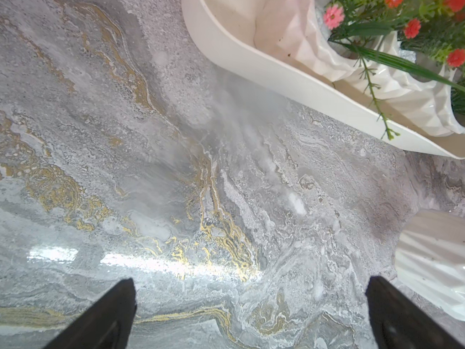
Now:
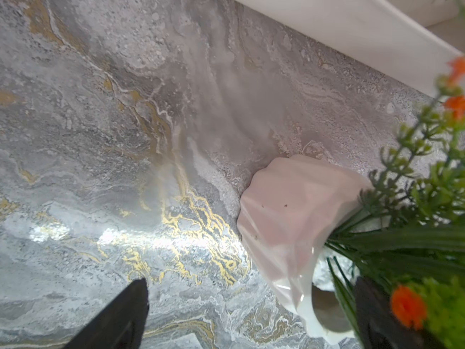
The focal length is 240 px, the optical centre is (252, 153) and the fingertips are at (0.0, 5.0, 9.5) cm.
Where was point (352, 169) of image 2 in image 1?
[335, 197]
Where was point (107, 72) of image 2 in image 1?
[176, 126]
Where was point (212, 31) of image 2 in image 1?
[240, 99]
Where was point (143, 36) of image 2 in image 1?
[199, 104]
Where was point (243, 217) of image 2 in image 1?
[255, 229]
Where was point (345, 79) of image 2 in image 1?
[329, 131]
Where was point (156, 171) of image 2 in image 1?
[199, 191]
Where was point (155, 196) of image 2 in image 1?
[197, 209]
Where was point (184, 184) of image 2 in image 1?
[216, 202]
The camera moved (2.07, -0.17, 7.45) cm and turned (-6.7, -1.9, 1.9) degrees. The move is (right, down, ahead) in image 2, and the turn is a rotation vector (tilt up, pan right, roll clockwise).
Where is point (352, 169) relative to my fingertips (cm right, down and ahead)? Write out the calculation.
Same point in image 1: (335, 197)
Lens distortion: small
Without the rotation = (335, 197) rotated by (6.7, 1.9, -1.9) degrees = (344, 166)
Shift in x = 344 − 352 = -8 px, too small to triangulate
Depth by eye ≈ 22.4 cm
Right of the camera = (x − centre x) × depth / focal length = (352 − 252) × 22.4 / 240 = 9.3 cm
Down from the camera = (y − centre y) × depth / focal length = (169 − 153) × 22.4 / 240 = 1.5 cm
From the fingertips = (right, down, depth) − fingertips = (9.3, 1.5, 22.4) − (0.0, 5.0, 9.5) = (9.3, -3.5, 12.9) cm
Between the fingers? no
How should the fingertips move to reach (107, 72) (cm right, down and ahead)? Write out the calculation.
Same point in image 1: (176, 126)
Lens distortion: small
Without the rotation = (176, 126) rotated by (6.7, 1.9, -1.9) degrees = (182, 100)
Shift in x = 182 − 107 = 75 px
Pixels from centre = 182 − 252 = -70 px
Depth = (focal length × move right − pixels from centre × move ahead) / shift = (240 × 2.07 − (-70) × 7.45) / 75 = (496.8 − (-521.5)) / 75 = 1018.3 / 75 = 13.6 cm
Right of the camera ≈ -8.2 cm
Down from the camera ≈ -4.3 cm
From the fingertips = (right, down, depth) − fingertips = (-8.2, -4.3, 13.6) − (0.0, 5.0, 9.5) = (-8.2, -9.3, 4.1) cm
Between the fingers? no
